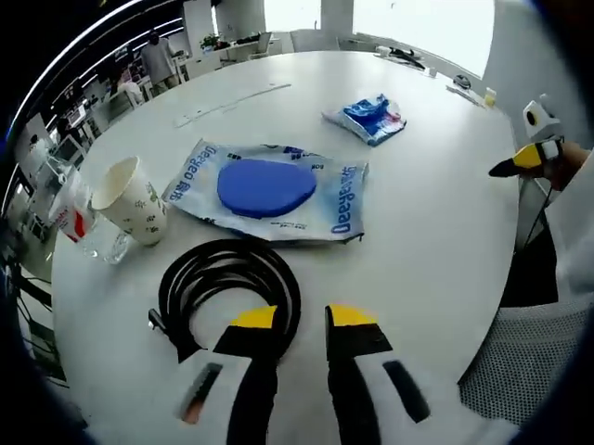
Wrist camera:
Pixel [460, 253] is 0.0 cm above the table.
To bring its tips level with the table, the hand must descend 2.0 cm.
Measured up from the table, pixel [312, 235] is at 1.8 cm.
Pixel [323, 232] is 1.8 cm above the table.
